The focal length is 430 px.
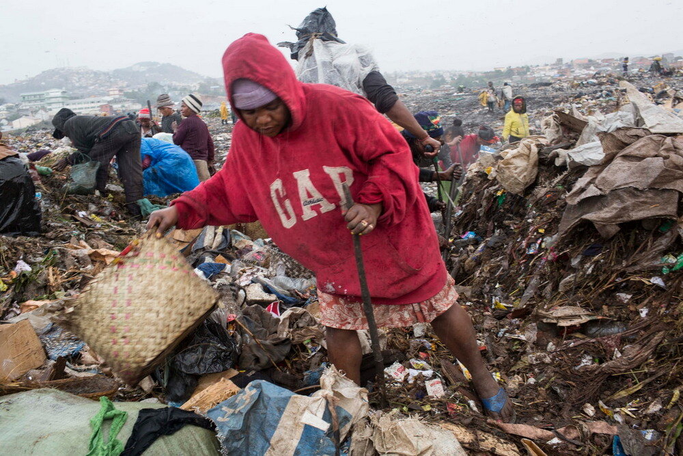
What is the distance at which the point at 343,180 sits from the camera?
1.71m

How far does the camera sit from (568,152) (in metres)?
3.64

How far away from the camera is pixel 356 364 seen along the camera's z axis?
2.01 m

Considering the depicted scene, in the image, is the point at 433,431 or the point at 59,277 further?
the point at 59,277

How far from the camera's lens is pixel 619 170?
9.07 ft

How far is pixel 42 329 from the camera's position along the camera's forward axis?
277 cm

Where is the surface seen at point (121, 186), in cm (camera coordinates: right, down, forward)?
(-322, -60, 631)

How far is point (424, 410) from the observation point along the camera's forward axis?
217 cm

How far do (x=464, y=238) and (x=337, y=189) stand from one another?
10.7 ft

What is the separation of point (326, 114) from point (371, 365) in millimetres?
1481

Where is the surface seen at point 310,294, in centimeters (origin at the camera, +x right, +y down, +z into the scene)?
(-27, 57, 371)

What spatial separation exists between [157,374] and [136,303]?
0.86 m

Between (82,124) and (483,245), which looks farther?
(82,124)

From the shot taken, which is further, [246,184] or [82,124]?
[82,124]

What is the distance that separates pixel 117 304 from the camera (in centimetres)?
177

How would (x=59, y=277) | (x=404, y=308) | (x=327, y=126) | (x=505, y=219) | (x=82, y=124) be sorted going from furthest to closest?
(x=82, y=124) → (x=505, y=219) → (x=59, y=277) → (x=404, y=308) → (x=327, y=126)

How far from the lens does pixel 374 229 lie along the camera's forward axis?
1.77m

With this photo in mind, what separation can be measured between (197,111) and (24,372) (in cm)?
470

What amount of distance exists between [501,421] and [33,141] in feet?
42.3

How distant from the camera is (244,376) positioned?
2.40 meters

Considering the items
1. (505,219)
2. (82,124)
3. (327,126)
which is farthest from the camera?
(82,124)

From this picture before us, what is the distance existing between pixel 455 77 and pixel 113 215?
218ft

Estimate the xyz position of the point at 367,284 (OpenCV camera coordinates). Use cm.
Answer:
(11, 24, 183)
